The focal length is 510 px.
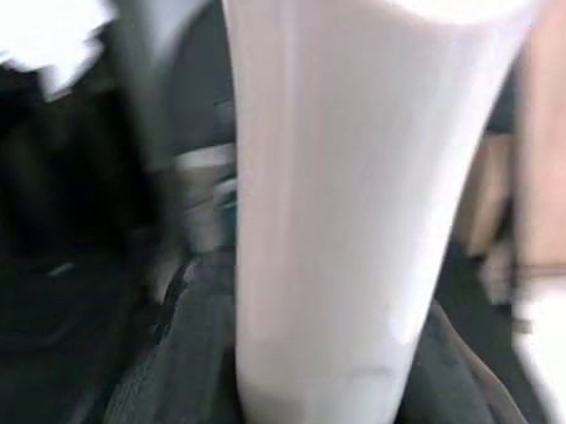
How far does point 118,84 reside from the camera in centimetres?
87.7

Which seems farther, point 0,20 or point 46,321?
point 46,321

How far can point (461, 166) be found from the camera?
62 mm

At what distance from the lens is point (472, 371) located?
0.062 metres

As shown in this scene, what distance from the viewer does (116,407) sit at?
2.26 inches

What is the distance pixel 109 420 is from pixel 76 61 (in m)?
0.796

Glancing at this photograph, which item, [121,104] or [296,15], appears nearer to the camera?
[296,15]

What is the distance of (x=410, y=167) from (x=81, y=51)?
794 millimetres

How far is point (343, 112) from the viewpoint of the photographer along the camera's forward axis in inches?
2.19

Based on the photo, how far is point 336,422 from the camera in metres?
0.058

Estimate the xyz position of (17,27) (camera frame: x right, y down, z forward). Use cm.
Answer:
(-39.7, -27.5, 73.9)

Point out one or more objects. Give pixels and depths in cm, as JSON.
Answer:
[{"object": "broom handle", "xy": [340, 258], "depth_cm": 5.9}]

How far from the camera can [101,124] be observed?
920 millimetres

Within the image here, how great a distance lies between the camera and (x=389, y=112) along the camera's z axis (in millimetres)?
55

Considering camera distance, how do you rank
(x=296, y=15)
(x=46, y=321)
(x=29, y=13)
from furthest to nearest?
1. (x=46, y=321)
2. (x=29, y=13)
3. (x=296, y=15)

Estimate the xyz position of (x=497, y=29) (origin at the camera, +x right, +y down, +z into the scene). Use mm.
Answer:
(23, -20, 56)

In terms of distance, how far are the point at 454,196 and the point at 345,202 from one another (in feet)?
0.050

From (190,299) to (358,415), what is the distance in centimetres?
2.8
